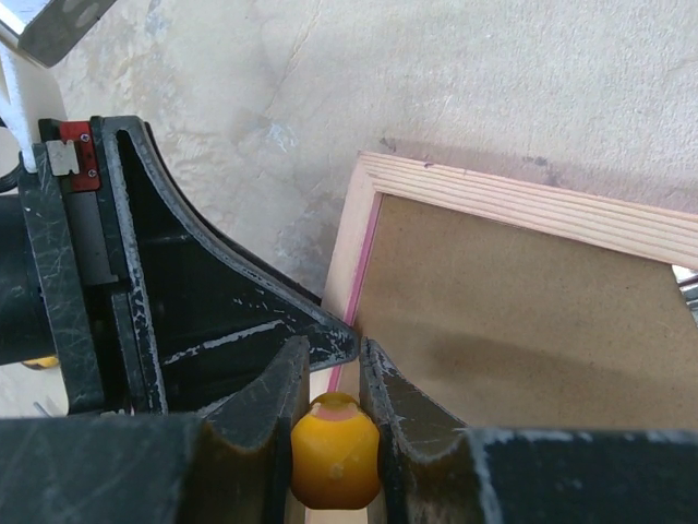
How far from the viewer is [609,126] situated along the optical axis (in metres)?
0.154

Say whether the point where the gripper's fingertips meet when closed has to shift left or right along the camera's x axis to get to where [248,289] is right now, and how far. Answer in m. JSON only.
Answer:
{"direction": "left", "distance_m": 0.033}

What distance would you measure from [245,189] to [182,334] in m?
0.120

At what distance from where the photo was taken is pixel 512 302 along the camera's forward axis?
0.160 m

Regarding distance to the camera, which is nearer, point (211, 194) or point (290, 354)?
point (290, 354)

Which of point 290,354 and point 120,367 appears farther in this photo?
point 120,367

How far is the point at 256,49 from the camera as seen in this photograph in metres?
0.259

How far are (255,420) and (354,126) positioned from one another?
164mm

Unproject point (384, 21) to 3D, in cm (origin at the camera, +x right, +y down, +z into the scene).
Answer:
(1.5, -10.5, 20.8)

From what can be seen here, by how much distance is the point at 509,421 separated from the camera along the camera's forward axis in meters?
0.160

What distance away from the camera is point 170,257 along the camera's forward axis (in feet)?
0.508

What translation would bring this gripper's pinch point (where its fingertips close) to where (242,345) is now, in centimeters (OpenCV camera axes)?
(-3.6, 0.2, 2.6)

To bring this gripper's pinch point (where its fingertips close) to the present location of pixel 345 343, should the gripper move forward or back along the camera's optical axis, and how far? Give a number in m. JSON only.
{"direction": "forward", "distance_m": 0.044}

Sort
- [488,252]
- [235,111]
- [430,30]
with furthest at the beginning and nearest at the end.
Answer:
[235,111]
[430,30]
[488,252]

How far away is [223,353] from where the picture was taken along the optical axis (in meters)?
0.170

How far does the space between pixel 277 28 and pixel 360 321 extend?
0.531ft

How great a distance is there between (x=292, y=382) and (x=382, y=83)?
151 millimetres

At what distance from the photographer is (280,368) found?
0.111m

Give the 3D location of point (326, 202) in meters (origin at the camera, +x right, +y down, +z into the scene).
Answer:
(-0.011, -0.028, 0.226)

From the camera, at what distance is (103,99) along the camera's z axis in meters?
0.370

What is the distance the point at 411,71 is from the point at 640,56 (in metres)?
0.084

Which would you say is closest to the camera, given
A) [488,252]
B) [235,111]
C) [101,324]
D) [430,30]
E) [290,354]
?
[290,354]

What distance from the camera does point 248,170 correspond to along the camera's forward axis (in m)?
0.262

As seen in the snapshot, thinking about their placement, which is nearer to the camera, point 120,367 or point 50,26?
point 50,26

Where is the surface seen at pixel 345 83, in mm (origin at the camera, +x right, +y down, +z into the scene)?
(-2, -83, 221)

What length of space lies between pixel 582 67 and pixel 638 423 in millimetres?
114

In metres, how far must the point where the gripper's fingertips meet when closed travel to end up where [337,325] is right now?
0.041
